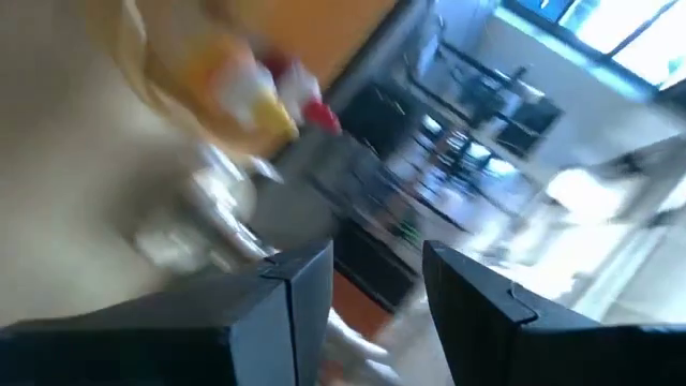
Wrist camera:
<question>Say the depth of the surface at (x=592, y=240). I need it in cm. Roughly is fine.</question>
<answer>300 centimeters</answer>
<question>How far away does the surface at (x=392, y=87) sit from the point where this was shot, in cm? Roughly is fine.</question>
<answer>312 centimeters</answer>
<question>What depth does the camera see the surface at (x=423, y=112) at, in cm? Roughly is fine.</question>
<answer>324 centimeters</answer>
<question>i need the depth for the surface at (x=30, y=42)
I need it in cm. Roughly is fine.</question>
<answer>16 centimeters</answer>
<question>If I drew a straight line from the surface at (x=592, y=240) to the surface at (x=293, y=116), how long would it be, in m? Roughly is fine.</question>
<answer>3.55 meters</answer>
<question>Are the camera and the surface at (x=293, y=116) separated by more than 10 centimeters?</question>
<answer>yes</answer>
